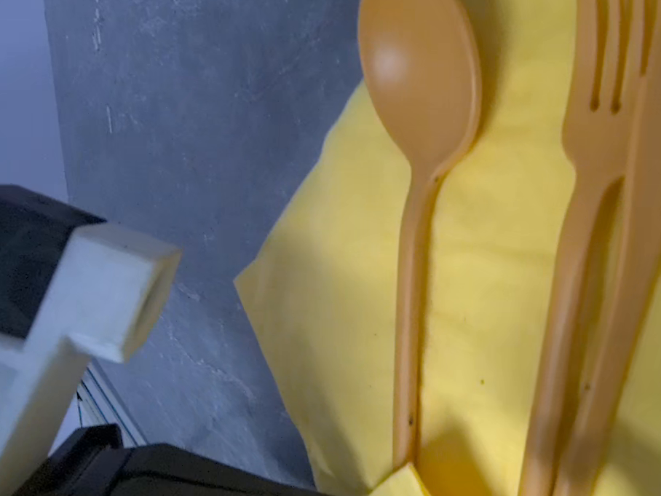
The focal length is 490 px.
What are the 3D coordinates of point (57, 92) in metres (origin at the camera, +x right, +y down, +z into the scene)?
(-0.222, -0.122, 0.533)

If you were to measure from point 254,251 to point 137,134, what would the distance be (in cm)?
15.5

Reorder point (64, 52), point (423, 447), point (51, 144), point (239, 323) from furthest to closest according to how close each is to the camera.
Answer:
point (51, 144)
point (64, 52)
point (239, 323)
point (423, 447)

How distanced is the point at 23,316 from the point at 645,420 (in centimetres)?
15.2

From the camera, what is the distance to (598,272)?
9.2 centimetres

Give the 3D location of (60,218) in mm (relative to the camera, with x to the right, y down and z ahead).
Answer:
(-66, -6, 155)

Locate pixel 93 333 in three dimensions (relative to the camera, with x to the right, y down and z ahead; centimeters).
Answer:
(-5.8, 2.2, 15.0)

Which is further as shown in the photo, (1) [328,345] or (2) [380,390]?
(1) [328,345]

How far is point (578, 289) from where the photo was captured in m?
0.10

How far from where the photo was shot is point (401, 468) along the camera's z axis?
5.84 inches

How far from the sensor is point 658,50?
76 millimetres

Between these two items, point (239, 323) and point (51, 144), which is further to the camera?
point (51, 144)

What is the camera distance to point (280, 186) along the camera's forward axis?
211mm

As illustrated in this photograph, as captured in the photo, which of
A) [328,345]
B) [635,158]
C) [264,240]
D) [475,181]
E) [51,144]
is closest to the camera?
[635,158]

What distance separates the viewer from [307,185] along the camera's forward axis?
0.19 m

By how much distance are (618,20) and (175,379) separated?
0.34 metres

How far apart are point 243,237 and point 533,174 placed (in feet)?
0.54

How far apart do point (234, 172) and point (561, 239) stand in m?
0.18

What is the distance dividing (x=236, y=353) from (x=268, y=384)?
0.03 m

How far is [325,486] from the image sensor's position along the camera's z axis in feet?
0.66

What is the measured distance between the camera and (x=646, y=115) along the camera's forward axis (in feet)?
0.26

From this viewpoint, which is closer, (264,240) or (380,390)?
(380,390)

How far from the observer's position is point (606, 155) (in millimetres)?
87
